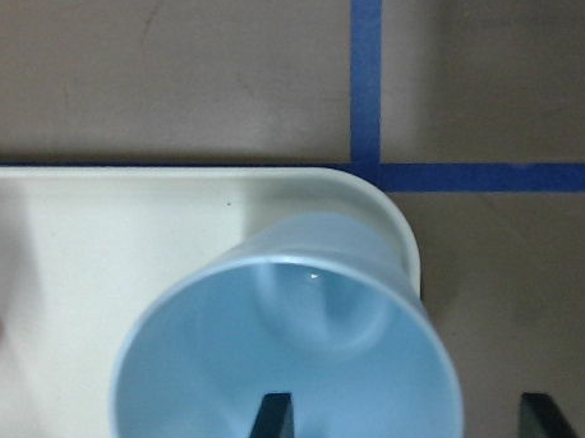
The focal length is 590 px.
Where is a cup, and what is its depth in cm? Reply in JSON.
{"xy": [309, 312], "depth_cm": 21.1}
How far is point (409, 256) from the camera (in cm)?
19.7
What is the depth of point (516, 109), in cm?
19.6
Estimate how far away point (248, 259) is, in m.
0.116
